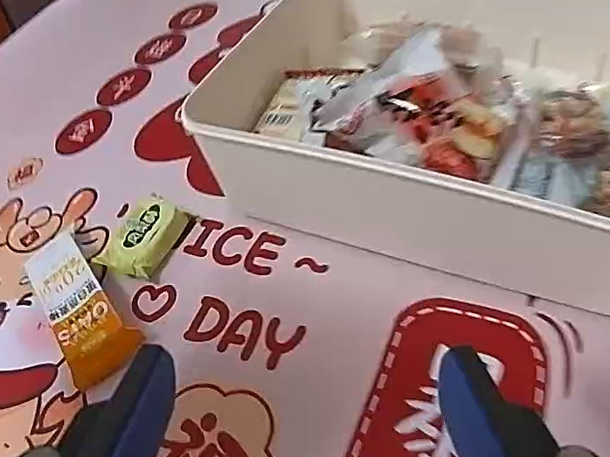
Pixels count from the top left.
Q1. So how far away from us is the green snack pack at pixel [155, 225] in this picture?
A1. 0.34m

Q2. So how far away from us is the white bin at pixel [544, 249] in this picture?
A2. 0.25m

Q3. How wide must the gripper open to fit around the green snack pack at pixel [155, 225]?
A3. 0.06m

